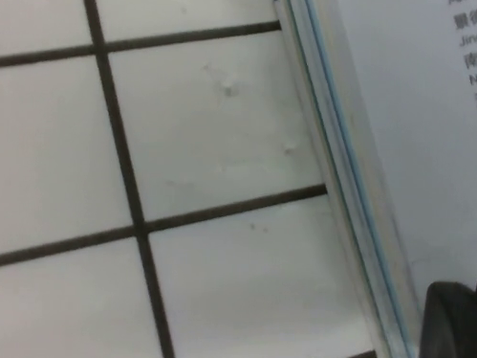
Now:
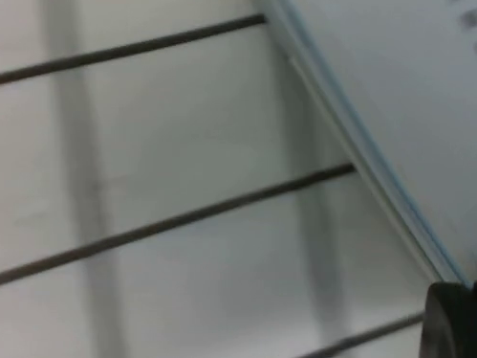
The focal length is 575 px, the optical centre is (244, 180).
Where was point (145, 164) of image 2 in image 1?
[324, 128]
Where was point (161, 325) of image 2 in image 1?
[327, 275]
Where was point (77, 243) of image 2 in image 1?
[262, 192]
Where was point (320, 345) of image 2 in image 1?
hidden
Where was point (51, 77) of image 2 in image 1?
[250, 40]
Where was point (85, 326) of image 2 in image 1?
[263, 268]
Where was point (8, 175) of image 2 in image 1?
[208, 125]
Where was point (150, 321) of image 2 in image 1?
[318, 270]
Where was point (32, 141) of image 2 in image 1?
[230, 96]
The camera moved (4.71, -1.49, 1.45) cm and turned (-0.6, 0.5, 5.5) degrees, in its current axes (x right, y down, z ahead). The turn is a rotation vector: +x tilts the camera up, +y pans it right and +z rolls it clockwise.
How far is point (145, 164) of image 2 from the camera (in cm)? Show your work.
Match in image 1: (324, 128)
Lens distortion: small
Without the rotation = (324, 128) rotated by (0.6, -0.5, -5.5) degrees = (313, 115)
Disparity in x = 313 − 145 = 168 px
Pixels from centre = 313 − 244 = 69 px
Depth = (focal length × move right − pixels from centre × move ahead) ÷ disparity = (575 × 4.71 − 69 × 1.45) ÷ 168 = (2708.25 − 100.05) ÷ 168 = 2608.2 ÷ 168 = 15.5 cm
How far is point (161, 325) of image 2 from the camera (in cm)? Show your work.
Match in image 1: (327, 275)
Lens distortion: small
Without the rotation = (327, 275) rotated by (0.6, -0.5, -5.5) degrees = (330, 261)
Disparity in x = 330 − 161 = 169 px
Pixels from centre = 330 − 244 = 86 px
Depth = (focal length × move right − pixels from centre × move ahead) ÷ disparity = (575 × 4.71 − 86 × 1.45) ÷ 169 = (2708.25 − 124.7) ÷ 169 = 2583.55 ÷ 169 = 15.3 cm
